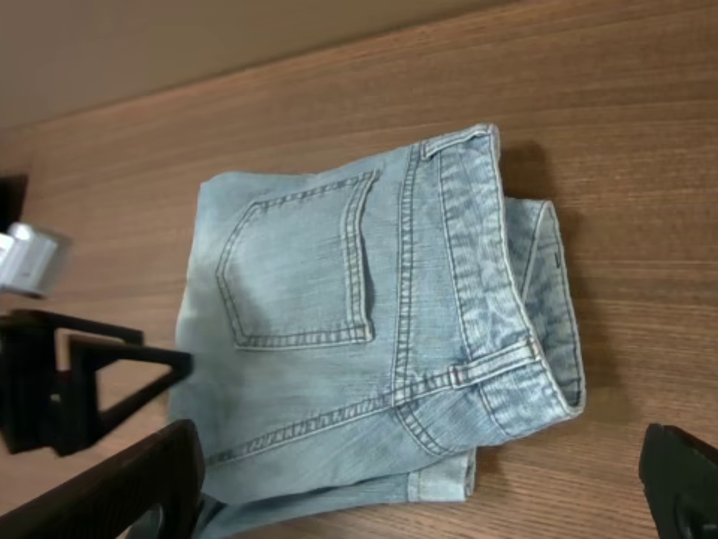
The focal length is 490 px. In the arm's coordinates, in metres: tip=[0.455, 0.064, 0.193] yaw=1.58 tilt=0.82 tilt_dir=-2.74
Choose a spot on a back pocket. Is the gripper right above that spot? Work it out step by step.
Back pocket: pixel (292, 277)
Going straight down, the gripper lands at: (569, 433)
Gap right in the image ≈ -0.179 m
Gap up in the image ≈ 0.103 m
Image right, in the arm's axes = (cos(yaw), sin(yaw)) = (cos(1.58), sin(1.58)) = (-0.009, 1.000)
Image up, in the arm's axes = (-sin(yaw), cos(yaw)) = (-1.000, -0.009)
Move = gap right × image right + gap up × image up = -0.179 × (-0.009, 1.000) + 0.103 × (-1.000, -0.009) = (-0.101, -0.180) m
Goal = tip + move = (0.455, 0.064) + (-0.101, -0.180) = (0.354, -0.116) m
Distance to move = √((-0.101)² + (-0.180)²) = 0.206 m
Lined up (within 0.02 m)? 0.206 ≥ 0.02, so no
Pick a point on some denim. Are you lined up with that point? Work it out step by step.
Denim: pixel (379, 336)
Going straight down, the gripper lands at: (569, 433)
Gap right in the image ≈ -0.107 m
Gap up in the image ≈ 0.057 m
Image right, in the arm's axes = (cos(yaw), sin(yaw)) = (cos(1.58), sin(1.58)) = (-0.009, 1.000)
Image up, in the arm's axes = (-sin(yaw), cos(yaw)) = (-1.000, -0.009)
Move = gap right × image right + gap up × image up = -0.107 × (-0.009, 1.000) + 0.057 × (-1.000, -0.009) = (-0.056, -0.108) m
Goal = tip + move = (0.455, 0.064) + (-0.056, -0.108) = (0.399, -0.044) m
Distance to move = √((-0.056)² + (-0.108)²) = 0.122 m
Lined up (within 0.02 m)? 0.122 ≥ 0.02, so no
